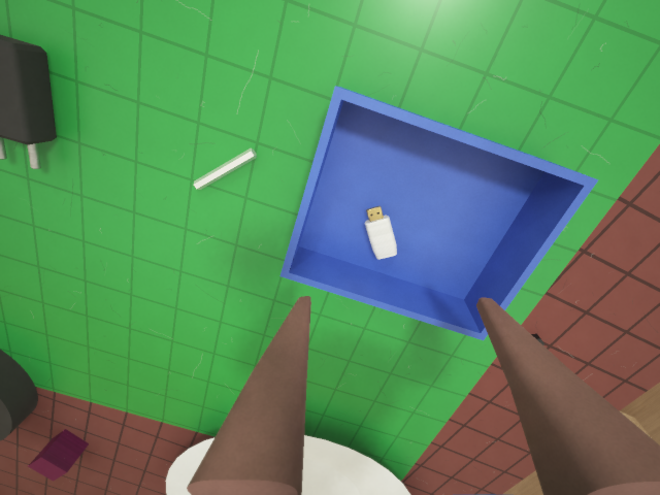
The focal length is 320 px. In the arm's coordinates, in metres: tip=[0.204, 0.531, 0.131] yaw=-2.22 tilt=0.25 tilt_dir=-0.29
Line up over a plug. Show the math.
Plug: pixel (381, 233)
Going straight down, the gripper lands at: (385, 245)
Offset right in the image ≈ -0.003 m
Offset up in the image ≈ 0.008 m
Image right, in the arm's axes = (cos(yaw), sin(yaw)) = (cos(-2.22), sin(-2.22)) = (-0.605, -0.797)
Image up, in the arm's axes = (-sin(yaw), cos(yaw)) = (0.797, -0.605)
Move = offset right × image right + offset up × image up = -0.003 × (-0.605, -0.797) + 0.008 × (0.797, -0.605) = (0.008, -0.002) m
New position = tip + move = (0.204, 0.531) + (0.008, -0.002) = (0.212, 0.529) m
Length of the move = √(0.008² + (-0.002)²) = 0.008 m
Lined up to begin with (within 0.02 m)? 0.008 < 0.02, so yes
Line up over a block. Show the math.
Block: pixel (59, 455)
Going straight down, the gripper lands at: (385, 245)
Offset right in the image ≈ -0.276 m
Offset up in the image ≈ -0.221 m
Image right, in the arm's axes = (cos(yaw), sin(yaw)) = (cos(-2.22), sin(-2.22)) = (-0.605, -0.797)
Image up, in the arm's axes = (-sin(yaw), cos(yaw)) = (0.797, -0.605)
Move = offset right × image right + offset up × image up = -0.276 × (-0.605, -0.797) + (-0.221) × (0.797, -0.605) = (-0.009, 0.354) m
New position = tip + move = (0.204, 0.531) + (-0.009, 0.354) = (0.195, 0.885) m
Length of the move = √((-0.009)² + 0.354²) = 0.354 m
Lined up to begin with (within 0.02 m)? 0.354 ≥ 0.02, so no
